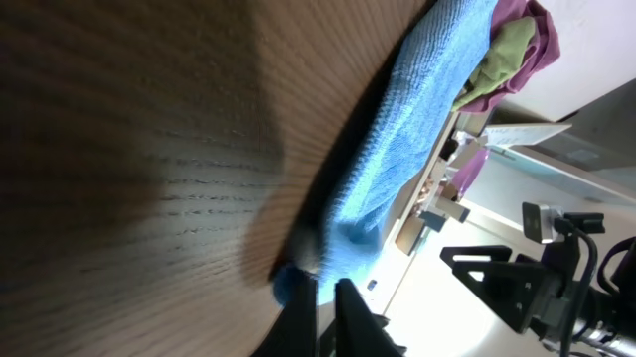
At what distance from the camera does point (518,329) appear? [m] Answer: 0.295
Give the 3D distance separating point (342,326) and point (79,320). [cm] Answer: 5.1
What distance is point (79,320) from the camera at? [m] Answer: 0.061
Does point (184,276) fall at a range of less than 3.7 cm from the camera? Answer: Nope.
